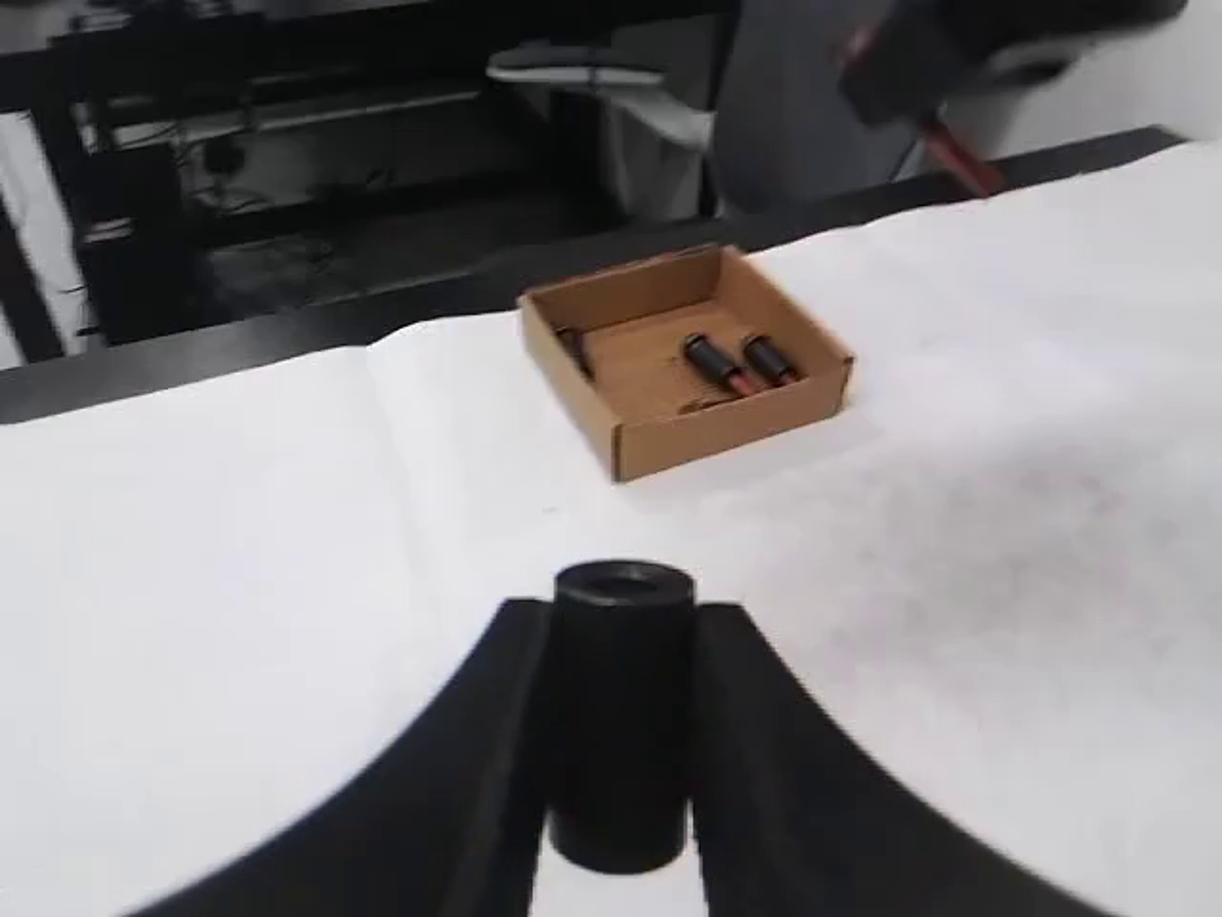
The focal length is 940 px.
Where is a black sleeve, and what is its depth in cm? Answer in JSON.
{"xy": [621, 734], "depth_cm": 10.7}
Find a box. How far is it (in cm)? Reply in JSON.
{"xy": [736, 436], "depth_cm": 53.8}
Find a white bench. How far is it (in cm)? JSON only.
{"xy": [993, 575], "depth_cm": 46.8}
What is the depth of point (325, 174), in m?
2.426
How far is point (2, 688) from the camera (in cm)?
41.8
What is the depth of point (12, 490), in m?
0.523
